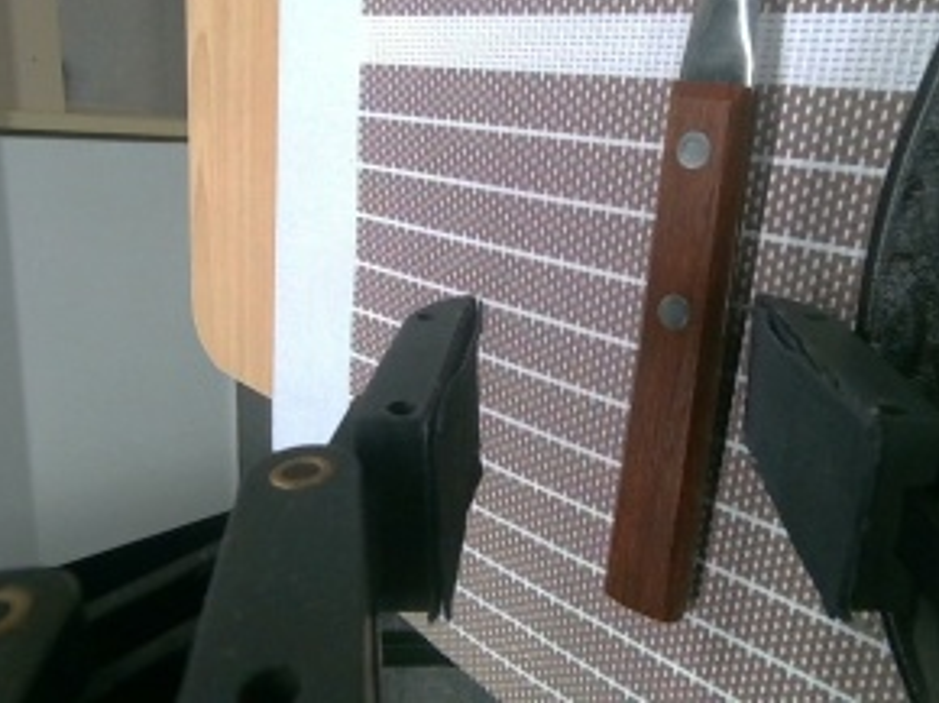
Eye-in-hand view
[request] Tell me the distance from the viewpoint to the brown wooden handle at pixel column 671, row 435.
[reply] 4.9 inches.
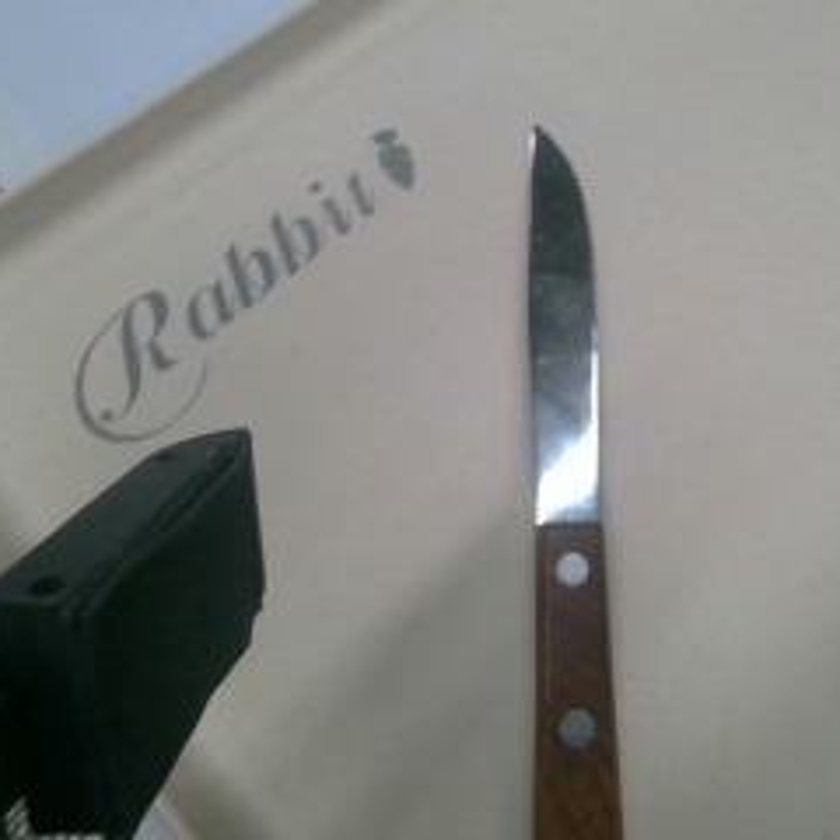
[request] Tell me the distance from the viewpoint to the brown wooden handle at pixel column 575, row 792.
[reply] 5.2 inches.
